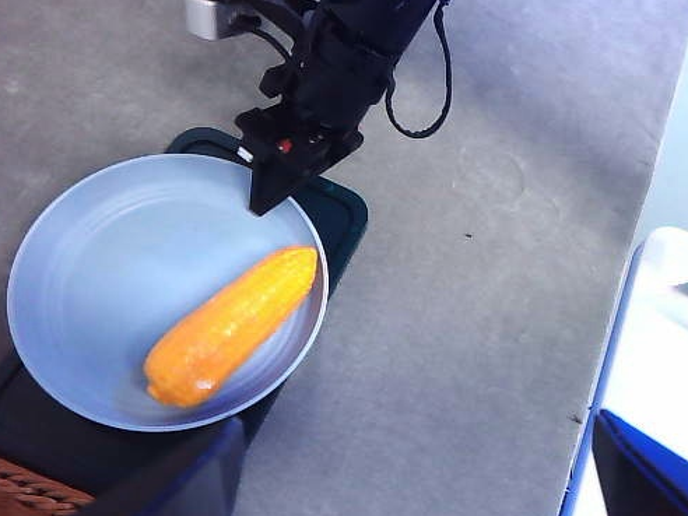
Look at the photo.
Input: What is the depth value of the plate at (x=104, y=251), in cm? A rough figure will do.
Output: 45
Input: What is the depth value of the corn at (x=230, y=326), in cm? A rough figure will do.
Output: 40
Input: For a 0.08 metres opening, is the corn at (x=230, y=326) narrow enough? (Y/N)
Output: Y
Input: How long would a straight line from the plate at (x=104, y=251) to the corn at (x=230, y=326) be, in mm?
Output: 125
